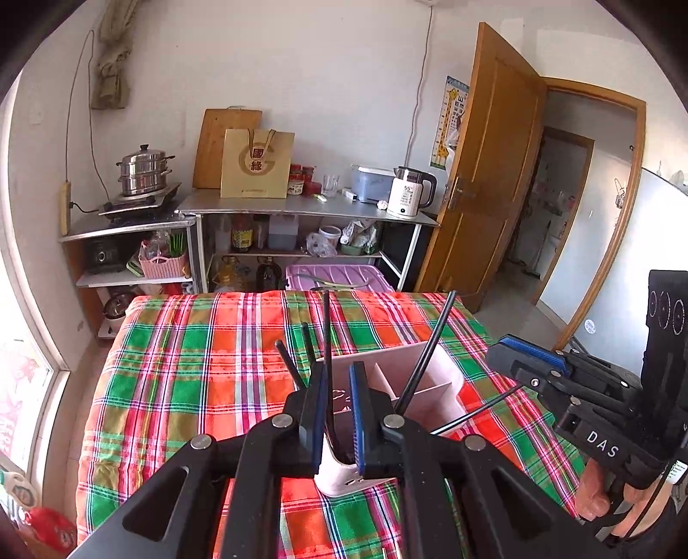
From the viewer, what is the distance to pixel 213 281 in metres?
1.27

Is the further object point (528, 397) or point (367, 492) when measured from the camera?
point (528, 397)

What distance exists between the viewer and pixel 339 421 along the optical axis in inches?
8.43

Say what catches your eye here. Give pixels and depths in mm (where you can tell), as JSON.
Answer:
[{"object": "paper bag", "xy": [256, 166], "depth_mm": 1003}, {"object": "pale pink utensil holder", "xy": [387, 383]}, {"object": "steamer pot", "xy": [144, 170], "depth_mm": 790}, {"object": "wooden door", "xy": [482, 172], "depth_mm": 1145}, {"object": "plaid tablecloth", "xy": [194, 366], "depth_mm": 347}, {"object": "purple bin", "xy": [340, 275], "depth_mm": 1412}]

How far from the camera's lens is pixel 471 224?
52.63 inches

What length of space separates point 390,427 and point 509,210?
72.60 inches

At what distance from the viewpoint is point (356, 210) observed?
3.775 ft

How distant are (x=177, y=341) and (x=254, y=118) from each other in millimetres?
1196

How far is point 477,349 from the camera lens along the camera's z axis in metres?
0.49

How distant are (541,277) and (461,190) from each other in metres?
3.05

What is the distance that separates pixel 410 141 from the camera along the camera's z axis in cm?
136.4

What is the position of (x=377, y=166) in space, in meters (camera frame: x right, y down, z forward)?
(0.218, -0.795, 1.408)

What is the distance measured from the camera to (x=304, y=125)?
116.8cm

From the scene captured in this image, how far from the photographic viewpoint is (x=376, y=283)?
139.5 centimetres

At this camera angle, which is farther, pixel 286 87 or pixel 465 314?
pixel 286 87

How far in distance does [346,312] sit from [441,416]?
29.8 centimetres

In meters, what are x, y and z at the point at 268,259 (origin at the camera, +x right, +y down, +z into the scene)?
(-0.417, -0.235, 1.468)

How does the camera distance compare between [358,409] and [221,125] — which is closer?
[358,409]
